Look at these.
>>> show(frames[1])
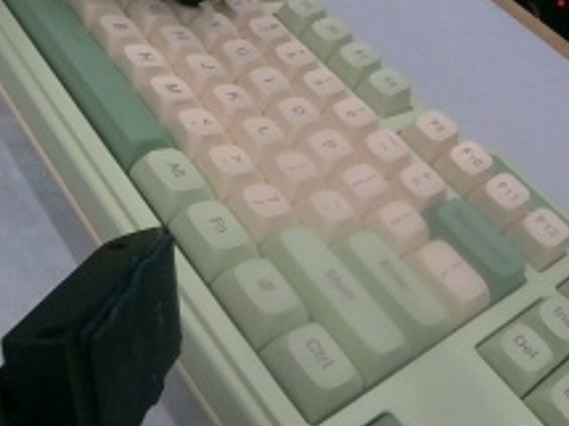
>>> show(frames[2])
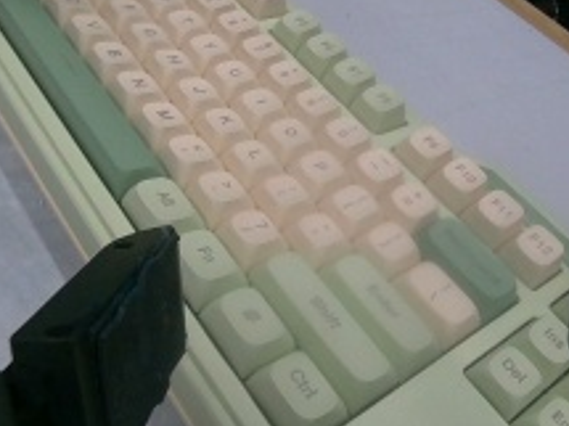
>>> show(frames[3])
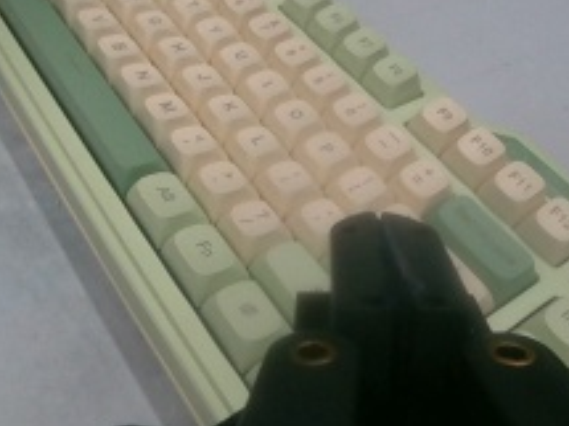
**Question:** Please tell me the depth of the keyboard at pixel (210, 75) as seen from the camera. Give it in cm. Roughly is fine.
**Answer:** 22 cm

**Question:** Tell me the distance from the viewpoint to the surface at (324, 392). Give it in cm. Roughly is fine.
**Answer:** 6 cm

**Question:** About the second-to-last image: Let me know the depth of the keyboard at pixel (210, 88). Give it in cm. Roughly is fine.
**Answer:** 22 cm

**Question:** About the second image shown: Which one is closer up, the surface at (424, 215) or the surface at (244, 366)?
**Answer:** the surface at (244, 366)

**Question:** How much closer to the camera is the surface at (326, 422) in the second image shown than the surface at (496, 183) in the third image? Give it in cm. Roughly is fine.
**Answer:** 5 cm

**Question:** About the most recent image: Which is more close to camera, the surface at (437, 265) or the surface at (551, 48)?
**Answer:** the surface at (437, 265)

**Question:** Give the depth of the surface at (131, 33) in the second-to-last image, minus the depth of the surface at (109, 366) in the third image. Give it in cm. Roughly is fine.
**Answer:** 7 cm

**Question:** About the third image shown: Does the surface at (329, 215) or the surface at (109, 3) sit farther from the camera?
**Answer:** the surface at (109, 3)

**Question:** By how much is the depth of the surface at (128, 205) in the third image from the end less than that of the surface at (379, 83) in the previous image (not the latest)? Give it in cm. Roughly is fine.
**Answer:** 7 cm

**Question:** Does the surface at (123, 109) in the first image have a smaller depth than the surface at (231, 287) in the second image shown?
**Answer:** no

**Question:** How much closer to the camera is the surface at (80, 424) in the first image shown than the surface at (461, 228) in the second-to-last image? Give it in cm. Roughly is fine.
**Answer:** 12 cm

